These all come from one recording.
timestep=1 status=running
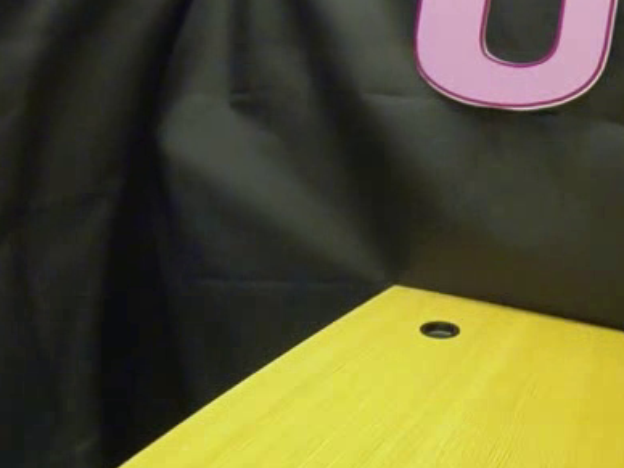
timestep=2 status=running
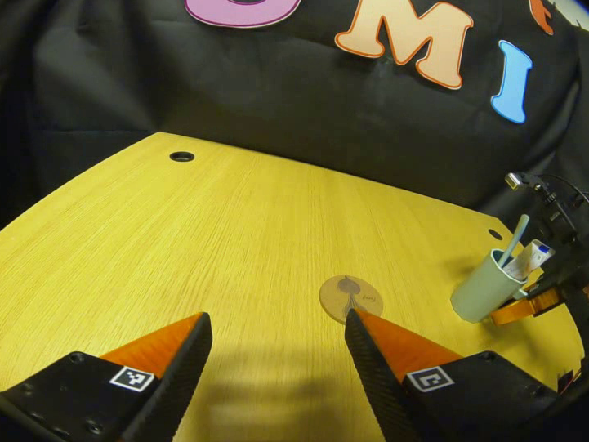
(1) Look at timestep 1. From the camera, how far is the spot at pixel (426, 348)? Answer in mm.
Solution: The depth is 606 millimeters.
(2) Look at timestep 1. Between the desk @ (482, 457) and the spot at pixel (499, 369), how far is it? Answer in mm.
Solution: roughly 179 millimeters
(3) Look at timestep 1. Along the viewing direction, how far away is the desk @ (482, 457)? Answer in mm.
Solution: Maybe 386 millimeters.
